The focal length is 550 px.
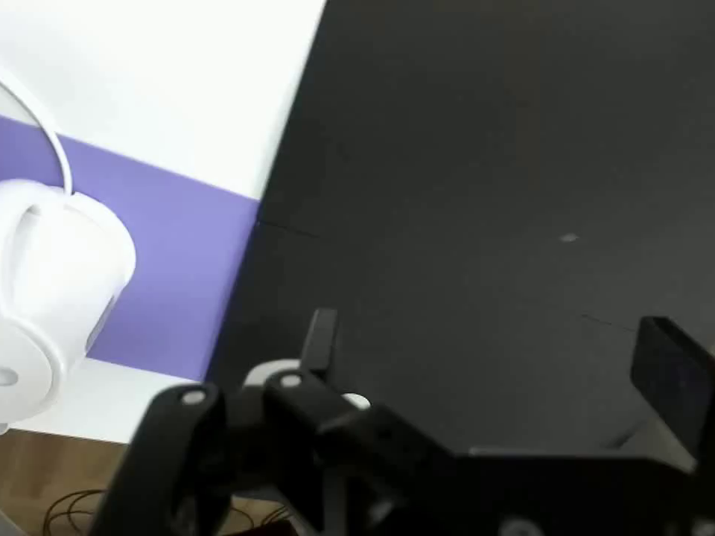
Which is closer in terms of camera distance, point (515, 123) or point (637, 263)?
point (515, 123)

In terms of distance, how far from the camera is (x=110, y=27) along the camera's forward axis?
46.7cm

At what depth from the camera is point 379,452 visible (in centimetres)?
8.6

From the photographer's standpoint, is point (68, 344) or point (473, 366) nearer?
point (68, 344)

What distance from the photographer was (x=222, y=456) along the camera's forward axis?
0.111 meters

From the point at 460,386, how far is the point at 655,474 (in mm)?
643

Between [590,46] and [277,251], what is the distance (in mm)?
364

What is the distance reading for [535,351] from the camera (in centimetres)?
69.1

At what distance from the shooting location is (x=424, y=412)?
2.405 ft

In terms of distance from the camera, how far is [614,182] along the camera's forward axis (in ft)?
1.865

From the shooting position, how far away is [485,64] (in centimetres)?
49.5

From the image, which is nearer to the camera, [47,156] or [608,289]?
[47,156]

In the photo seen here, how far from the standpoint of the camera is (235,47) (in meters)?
0.480

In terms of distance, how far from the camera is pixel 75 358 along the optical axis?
17.80 inches

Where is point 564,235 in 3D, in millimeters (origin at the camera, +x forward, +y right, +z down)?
(599, 232, -36)

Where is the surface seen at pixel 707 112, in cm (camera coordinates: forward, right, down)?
(53.5, 35.4, -15.8)

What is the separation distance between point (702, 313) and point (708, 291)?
0.033m

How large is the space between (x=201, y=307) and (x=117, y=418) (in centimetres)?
21.2

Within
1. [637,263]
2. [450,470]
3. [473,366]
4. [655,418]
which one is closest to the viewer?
[450,470]

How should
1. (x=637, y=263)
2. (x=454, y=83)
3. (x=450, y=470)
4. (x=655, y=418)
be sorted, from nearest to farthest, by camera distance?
(x=450, y=470) < (x=454, y=83) < (x=637, y=263) < (x=655, y=418)

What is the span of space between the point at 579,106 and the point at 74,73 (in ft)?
1.511

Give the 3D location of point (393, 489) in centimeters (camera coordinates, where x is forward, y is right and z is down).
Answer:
(8.0, 0.5, 3.3)

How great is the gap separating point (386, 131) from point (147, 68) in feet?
0.708
